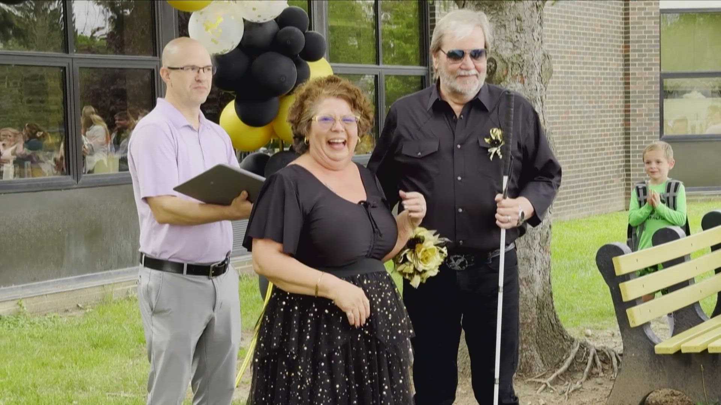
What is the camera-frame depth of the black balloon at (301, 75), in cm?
548.4
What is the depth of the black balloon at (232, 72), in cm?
525.8
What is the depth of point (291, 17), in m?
5.480
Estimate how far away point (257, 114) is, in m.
5.426
